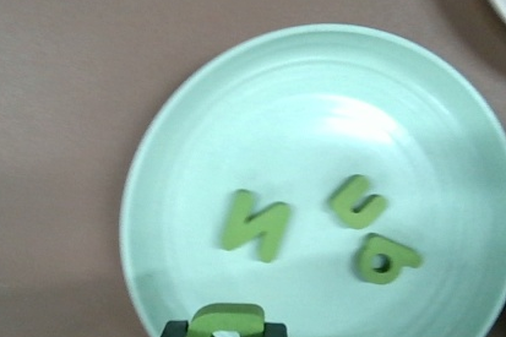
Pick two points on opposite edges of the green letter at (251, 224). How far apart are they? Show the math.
Physical size ~ 2.9 cm
Edges: (227, 217), (282, 234)
Size in the image = sqrt((282 - 227)**2 + (234 - 217)**2) = 58 px
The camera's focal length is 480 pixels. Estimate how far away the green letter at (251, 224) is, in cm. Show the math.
Distance = focal length * physical size / size in the image = 480 * 2.9 / 58 = 24.0 cm
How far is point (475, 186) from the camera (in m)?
0.244
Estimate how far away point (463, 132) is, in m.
0.236
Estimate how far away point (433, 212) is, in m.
0.254
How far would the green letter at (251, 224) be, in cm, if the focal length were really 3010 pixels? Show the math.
Distance = focal length * physical size / size in the image = 3010 * 2.9 / 58 = 150.5 cm
